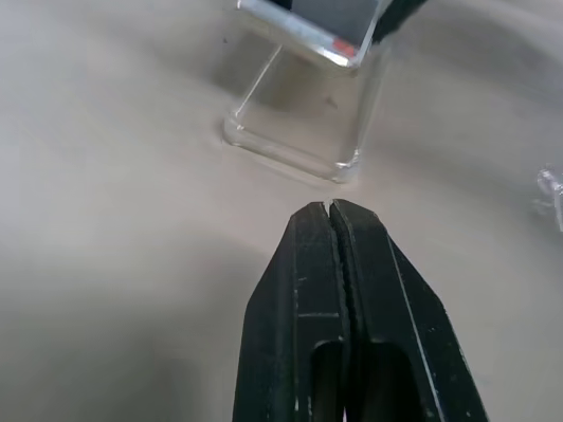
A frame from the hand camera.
Query: Estimate the distance from the camera to the spot at <166, 272>. In mm, please. Roughly is fine.
Result: 126 millimeters
Query: Please report the distance between the lens and the spot at <337, 178>. In mm, please. Roughly is fine.
Result: 170 millimeters
Query: If you measured straight from the spot at <202, 72> to the spot at <166, 272> with a ruler, what would you get (mm)? Roughly is fine.
Result: 109 millimeters
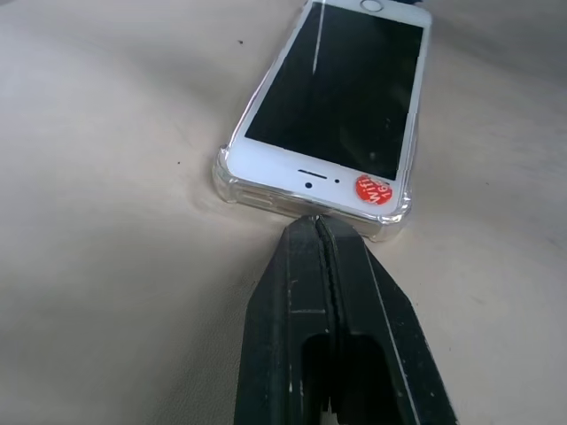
Query: Estimate the distance from the camera to the spot at <425, 40>. In mm, please. Roughly is fine.
Result: 152 millimeters
Query: Please report the distance between the lens and the spot at <81, 158>. In mm, please. Roughly is fine.
Result: 113 millimeters
Query: If you measured straight from the spot at <88, 243> to the spot at <81, 158> with a ruler, what would you get (mm)? Roughly is fine.
Result: 32 millimeters
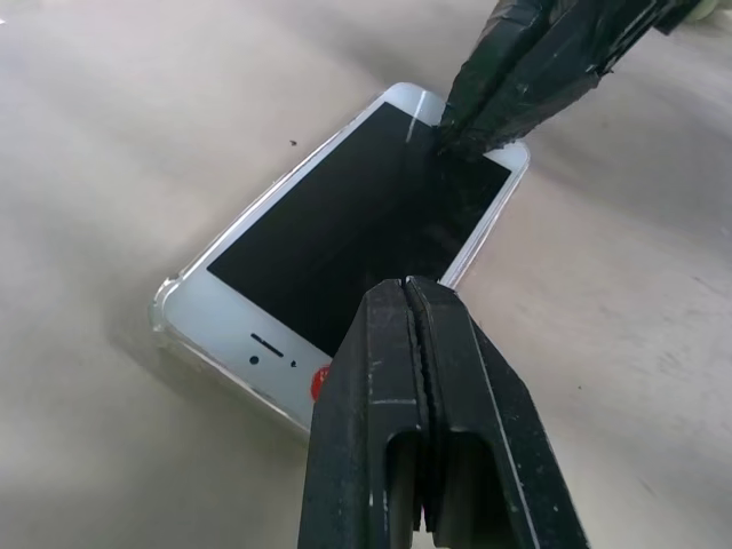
Query: Estimate the distance from the camera to the spot at <485, 358>. In mm, please. Roughly is fine.
Result: 67 millimeters
Query: Please report the distance between the lens and the spot at <525, 305>. In mm, please. Roughly is fine.
Result: 134 millimeters
Query: If you measured straight from the spot at <69, 278> to the spot at <485, 358> with a ruler, what would you get (mm)? Roughly is fine.
Result: 100 millimeters
